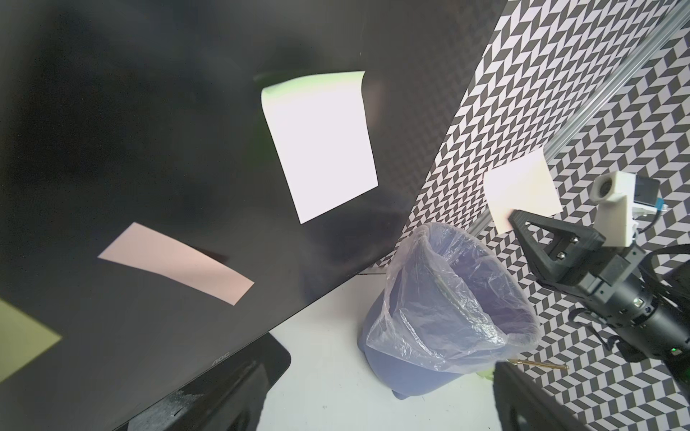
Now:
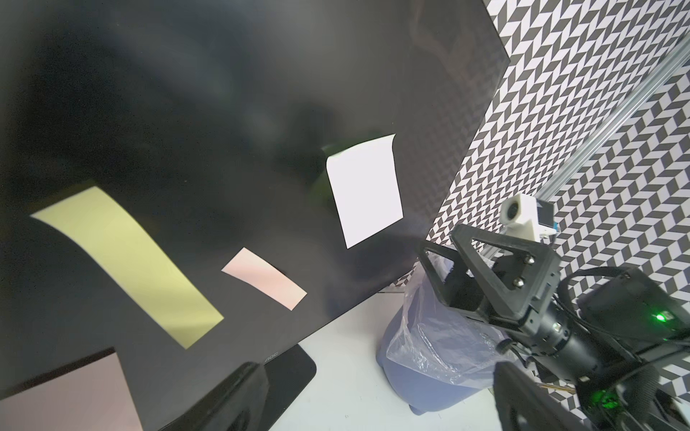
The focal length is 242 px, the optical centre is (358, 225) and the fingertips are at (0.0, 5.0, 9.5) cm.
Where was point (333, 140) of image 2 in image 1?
[272, 68]
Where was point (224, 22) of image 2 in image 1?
out of view
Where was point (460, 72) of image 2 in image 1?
[450, 7]
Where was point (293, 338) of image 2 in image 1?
[247, 336]
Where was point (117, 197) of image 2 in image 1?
out of view
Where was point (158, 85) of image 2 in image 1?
out of view
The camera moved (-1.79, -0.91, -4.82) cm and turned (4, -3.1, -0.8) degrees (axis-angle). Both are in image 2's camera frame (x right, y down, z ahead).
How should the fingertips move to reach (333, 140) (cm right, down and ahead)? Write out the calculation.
In image 1: (272, 68)
Lens distortion: small
Corrected for the turn = (272, 68) rotated by (-4, 3.1, 0.8) degrees = (292, 92)
Parallax in y = 92 - 140 = -48 px
Pixels from centre = 92 - 225 = -133 px
Depth = (focal length * move down - pixels from centre * move ahead) / parallax = (242 * (-0.91) - (-133) * (-4.82)) / (-48) = (-220.22 - 641.06) / (-48) = -861.28 / (-48) = 17.9 cm
Right of the camera: about -1.9 cm
Down from the camera: about -5.9 cm
From the fingertips = (right, down, depth) - fingertips = (-1.9, -5.9, 17.9) - (0.0, 5.0, 9.5) = (-1.9, -10.9, 8.4) cm
Is that point where the fingertips would close? no
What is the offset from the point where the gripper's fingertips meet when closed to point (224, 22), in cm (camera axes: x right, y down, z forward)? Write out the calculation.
In image 1: out of view, so can't triangulate
Estimated depth: about 9.6 cm
Right of the camera: about -5.3 cm
Down from the camera: about -7.6 cm
From the fingertips = (right, down, depth) - fingertips = (-5.3, -7.6, 9.6) - (0.0, 5.0, 9.5) = (-5.3, -12.6, 0.1) cm
Is that point where the fingertips would close? no
